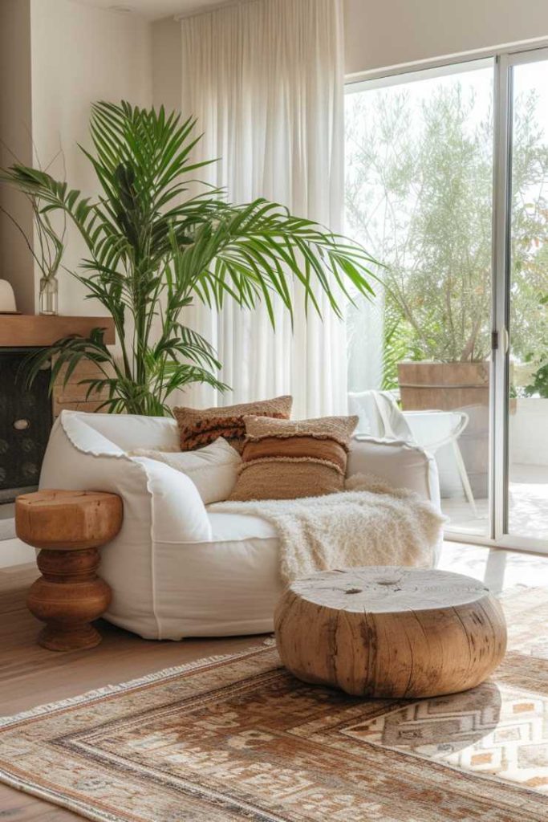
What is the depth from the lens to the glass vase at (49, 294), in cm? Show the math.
Opposite edges: (49, 277), (49, 315)
Actual size across the line of sight ≈ 18.4 cm
Apparent size = 315 − 277 = 38 px
Focal length ≈ 1070 px
Depth = focal length × actual size ÷ apparent size = 1070 × 18.4 ÷ 38 = 518.1 cm
